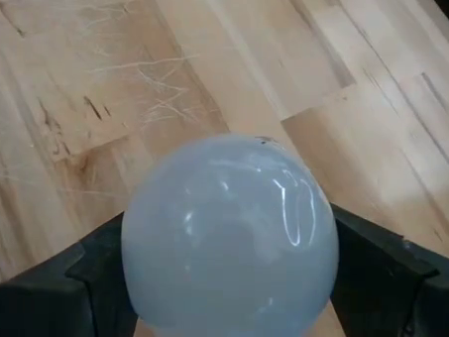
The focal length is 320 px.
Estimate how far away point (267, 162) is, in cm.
8.2
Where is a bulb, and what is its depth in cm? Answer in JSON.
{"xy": [230, 248], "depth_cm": 7.3}
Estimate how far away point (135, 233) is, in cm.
7.5
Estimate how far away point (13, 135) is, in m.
0.15
